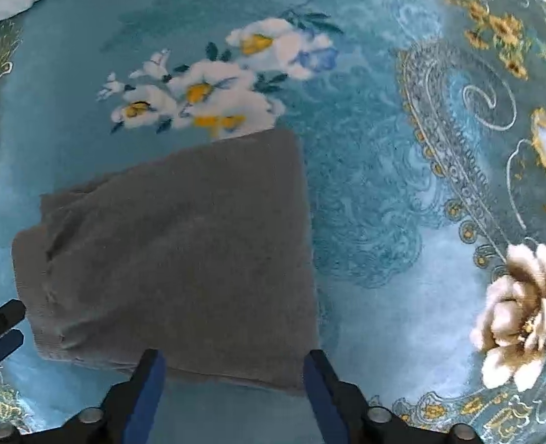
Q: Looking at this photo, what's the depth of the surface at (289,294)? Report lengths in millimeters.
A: Depth: 203 mm.
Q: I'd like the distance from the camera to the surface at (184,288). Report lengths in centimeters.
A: I'd say 20.0 cm.
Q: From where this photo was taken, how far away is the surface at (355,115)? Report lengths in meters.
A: 0.251 m from the camera.
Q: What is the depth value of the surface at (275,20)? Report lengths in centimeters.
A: It's about 25.9 cm away.
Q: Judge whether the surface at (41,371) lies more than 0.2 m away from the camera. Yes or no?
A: Yes
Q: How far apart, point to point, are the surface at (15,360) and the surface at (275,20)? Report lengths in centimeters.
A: About 51.1 cm.
